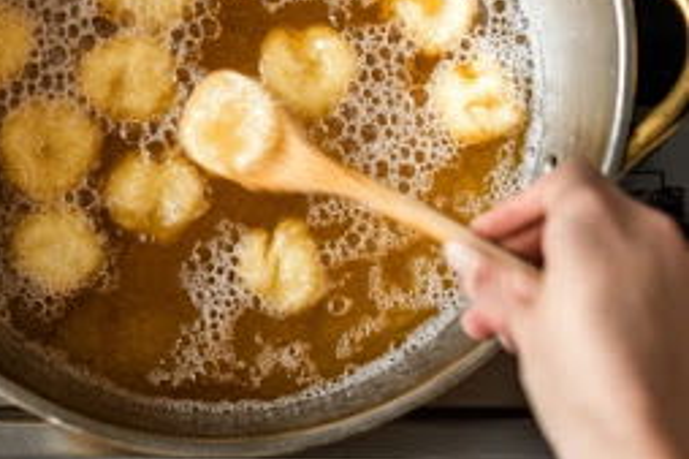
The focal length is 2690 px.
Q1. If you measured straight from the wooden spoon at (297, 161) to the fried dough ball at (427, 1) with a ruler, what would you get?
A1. 0.112 m

